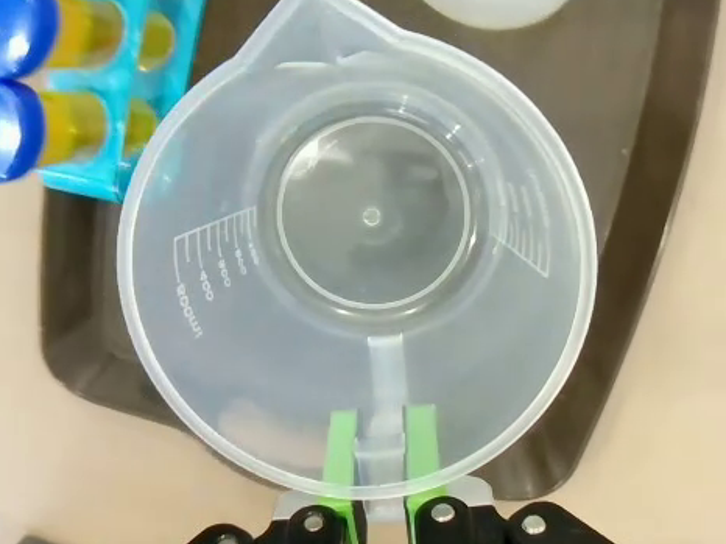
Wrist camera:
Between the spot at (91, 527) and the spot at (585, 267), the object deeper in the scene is the spot at (91, 527).
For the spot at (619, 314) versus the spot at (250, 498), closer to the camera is the spot at (619, 314).
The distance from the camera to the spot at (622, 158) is twenty-five centimetres.
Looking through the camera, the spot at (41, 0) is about fourteen centimetres away.
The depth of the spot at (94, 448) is thirty-two centimetres.
